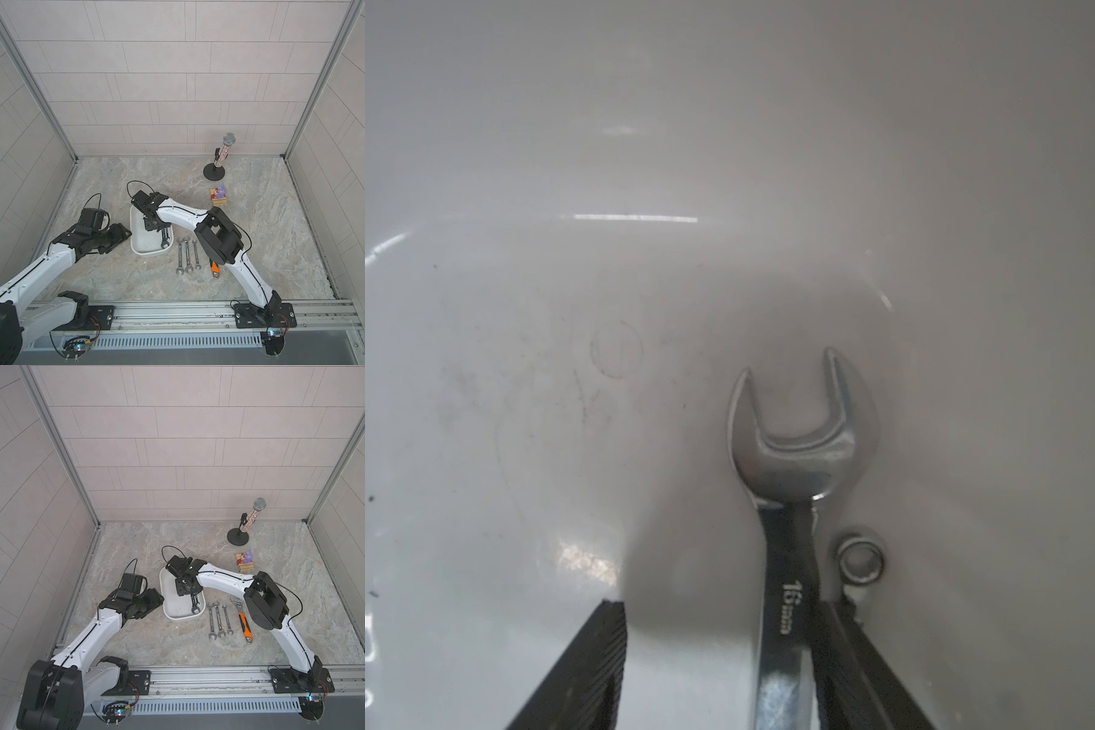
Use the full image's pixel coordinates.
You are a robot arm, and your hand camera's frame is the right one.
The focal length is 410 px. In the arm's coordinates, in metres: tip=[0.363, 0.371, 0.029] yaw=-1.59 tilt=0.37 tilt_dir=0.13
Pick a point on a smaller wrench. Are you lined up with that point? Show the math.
Smaller wrench: at (861, 563)
Going straight down, the gripper lands at: (726, 592)
Gap right in the picture ≈ 0.033 m
Gap up in the picture ≈ 0.008 m
Picture right, in the arm's axes = (cos(yaw), sin(yaw)) = (cos(-1.59), sin(-1.59)) = (-0.019, -1.000)
Picture up, in the arm's axes = (-sin(yaw), cos(yaw)) = (1.000, -0.019)
Move = gap right × picture right + gap up × picture up = 0.033 × (-0.019, -1.000) + 0.008 × (1.000, -0.019) = (0.007, -0.033) m
New position = tip + move = (0.363, 0.371) + (0.007, -0.033) = (0.370, 0.338) m
Length of the move = √(0.007² + (-0.033)²) = 0.034 m
Lined up (within 0.02 m)? 0.034 ≥ 0.02, so no
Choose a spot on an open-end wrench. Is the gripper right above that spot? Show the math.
Open-end wrench: at (788, 555)
Going straight down, the gripper lands at: (726, 592)
Gap right in the picture ≈ 0.015 m
Gap up in the picture ≈ 0.013 m
Picture right, in the arm's axes = (cos(yaw), sin(yaw)) = (cos(-1.59), sin(-1.59)) = (-0.019, -1.000)
Picture up, in the arm's axes = (-sin(yaw), cos(yaw)) = (1.000, -0.019)
Move = gap right × picture right + gap up × picture up = 0.015 × (-0.019, -1.000) + 0.013 × (1.000, -0.019) = (0.013, -0.015) m
New position = tip + move = (0.363, 0.371) + (0.013, -0.015) = (0.376, 0.356) m
Length of the move = √(0.013² + (-0.015)²) = 0.01985 m
Lined up (within 0.02 m)? 0.01985 < 0.02, so yes
